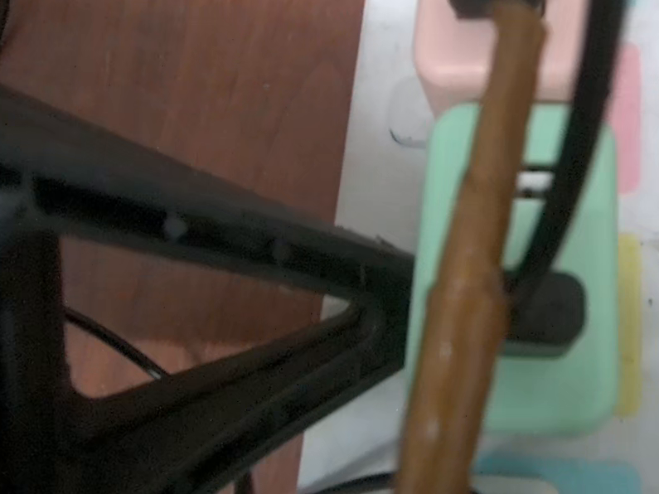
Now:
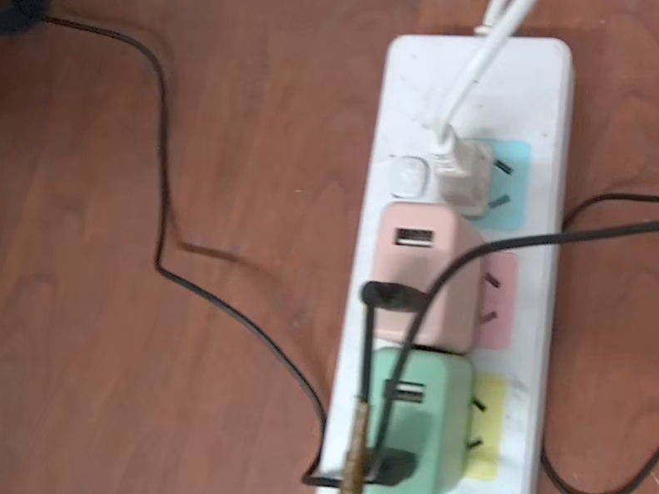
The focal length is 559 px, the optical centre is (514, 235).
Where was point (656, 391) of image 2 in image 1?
out of view
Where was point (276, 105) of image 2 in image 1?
out of view
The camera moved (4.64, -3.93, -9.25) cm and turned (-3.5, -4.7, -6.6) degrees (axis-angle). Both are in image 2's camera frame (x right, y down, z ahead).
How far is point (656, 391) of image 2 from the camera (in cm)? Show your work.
In image 1: out of view, so can't triangulate
Depth ~ 21.9 cm
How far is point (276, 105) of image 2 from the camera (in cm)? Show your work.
In image 1: out of view, so can't triangulate
Depth ~ 27.0 cm
